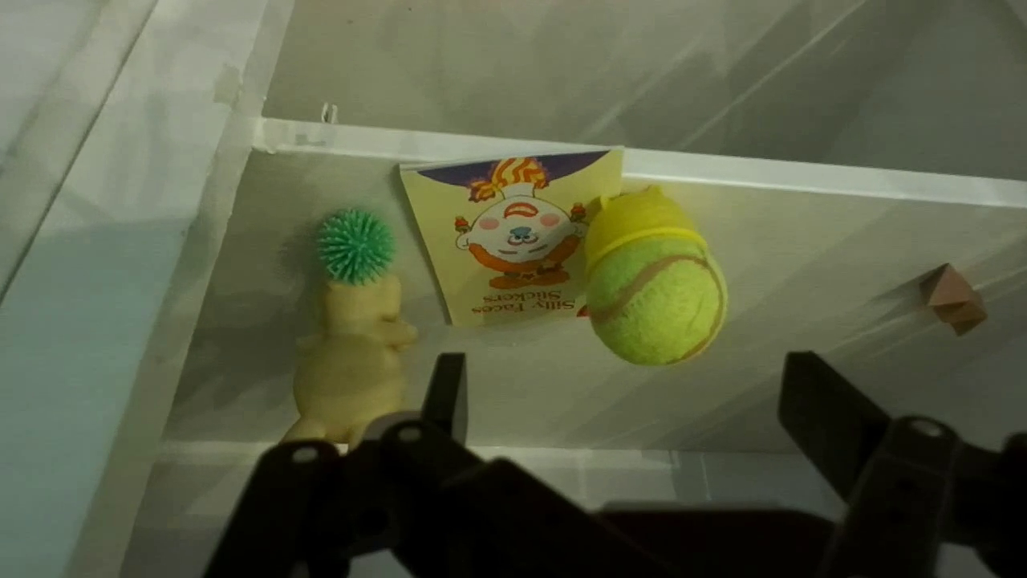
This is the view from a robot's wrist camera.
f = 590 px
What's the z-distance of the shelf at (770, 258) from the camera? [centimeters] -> 34.2 centimeters
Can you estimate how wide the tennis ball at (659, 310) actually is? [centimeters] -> 6.1 centimeters
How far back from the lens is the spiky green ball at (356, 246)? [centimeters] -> 27.8 centimeters
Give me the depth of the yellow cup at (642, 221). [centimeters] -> 26.6 centimeters
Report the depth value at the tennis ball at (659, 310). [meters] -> 0.249 meters
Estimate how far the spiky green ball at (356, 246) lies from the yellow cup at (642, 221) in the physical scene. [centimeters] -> 13.3 centimeters
